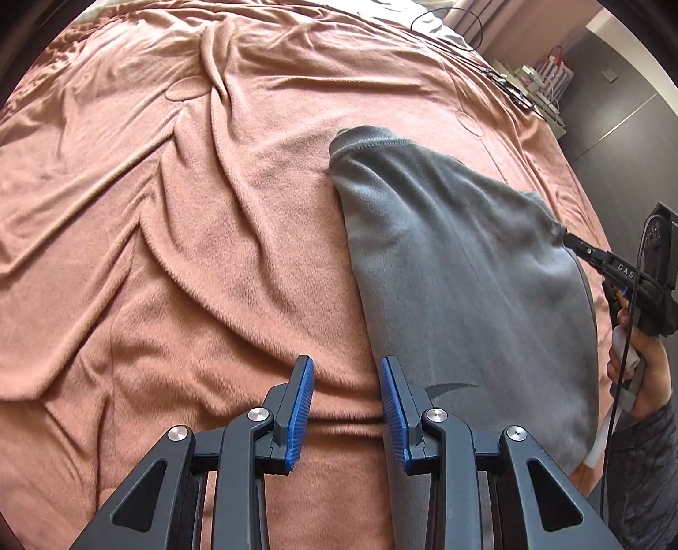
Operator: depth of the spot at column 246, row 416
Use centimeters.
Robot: I'd estimate 7.5 centimeters.
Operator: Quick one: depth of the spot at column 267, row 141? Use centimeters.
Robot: Its depth is about 20.0 centimeters.
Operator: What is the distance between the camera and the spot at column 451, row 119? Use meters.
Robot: The depth is 0.322 meters.
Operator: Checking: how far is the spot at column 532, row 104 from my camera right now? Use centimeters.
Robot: The spot at column 532, row 104 sits about 41.0 centimeters away.
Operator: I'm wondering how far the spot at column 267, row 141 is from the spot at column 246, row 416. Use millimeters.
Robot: 201 millimeters
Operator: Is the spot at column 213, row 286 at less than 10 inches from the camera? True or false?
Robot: True.
